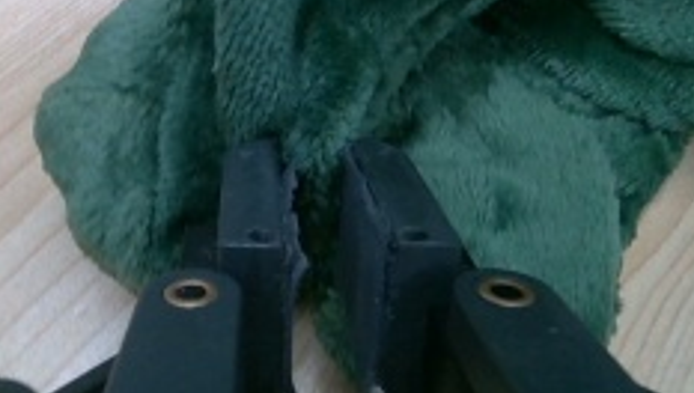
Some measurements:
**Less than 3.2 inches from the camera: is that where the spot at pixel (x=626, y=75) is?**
No.

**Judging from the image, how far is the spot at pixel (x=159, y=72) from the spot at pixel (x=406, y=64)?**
In the real scene, the spot at pixel (x=159, y=72) and the spot at pixel (x=406, y=64) are separated by 1.9 inches, point to point.

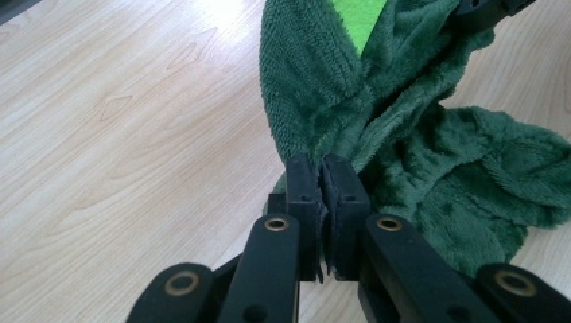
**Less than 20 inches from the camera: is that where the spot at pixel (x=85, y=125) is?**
Yes.

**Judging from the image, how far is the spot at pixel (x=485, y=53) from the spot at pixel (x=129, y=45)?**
In the real scene, the spot at pixel (x=485, y=53) and the spot at pixel (x=129, y=45) are separated by 12.2 inches, point to point.

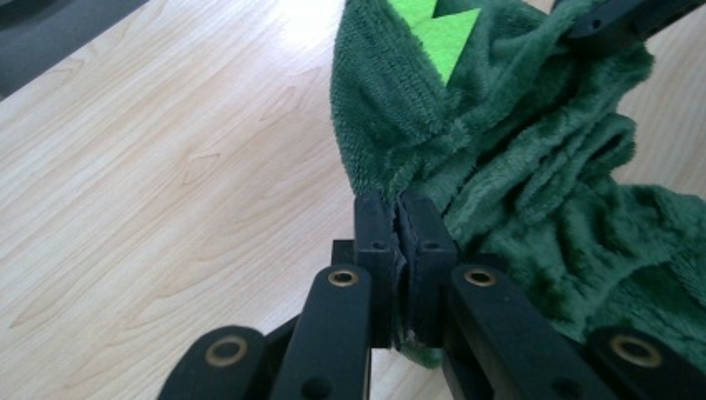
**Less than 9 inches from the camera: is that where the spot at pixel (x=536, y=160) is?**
Yes.

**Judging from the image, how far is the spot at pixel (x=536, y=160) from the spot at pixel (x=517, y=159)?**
In the real scene, the spot at pixel (x=536, y=160) and the spot at pixel (x=517, y=159) are separated by 0.4 inches, point to point.

